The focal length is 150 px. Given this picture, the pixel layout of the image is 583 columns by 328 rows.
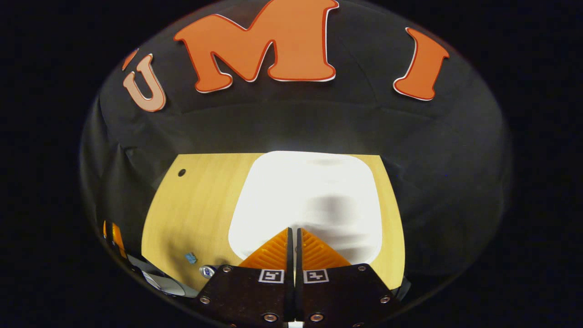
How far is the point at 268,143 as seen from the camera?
1.710 feet

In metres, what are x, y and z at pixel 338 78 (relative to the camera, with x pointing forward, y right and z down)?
(0.245, 0.097, -0.218)

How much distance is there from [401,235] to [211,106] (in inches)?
30.10

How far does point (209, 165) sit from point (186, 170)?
0.470ft

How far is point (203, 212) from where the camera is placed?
445 millimetres

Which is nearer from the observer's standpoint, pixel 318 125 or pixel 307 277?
pixel 307 277

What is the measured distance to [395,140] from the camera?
421 millimetres

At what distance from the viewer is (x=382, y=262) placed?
0.944 ft

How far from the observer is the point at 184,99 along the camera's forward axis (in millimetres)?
292

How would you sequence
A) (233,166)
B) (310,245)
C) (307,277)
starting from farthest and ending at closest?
1. (233,166)
2. (310,245)
3. (307,277)

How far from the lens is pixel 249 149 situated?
0.57 meters

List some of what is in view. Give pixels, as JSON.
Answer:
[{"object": "white bin lid", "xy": [309, 200]}]

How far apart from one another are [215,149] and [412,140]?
32.15 inches

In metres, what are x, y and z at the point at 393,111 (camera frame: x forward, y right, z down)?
(0.302, 0.275, -0.179)

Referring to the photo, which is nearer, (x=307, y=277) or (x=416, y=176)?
(x=307, y=277)

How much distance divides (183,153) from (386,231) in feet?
3.36

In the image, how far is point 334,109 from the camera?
1.108 feet

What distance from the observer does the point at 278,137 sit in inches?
18.93
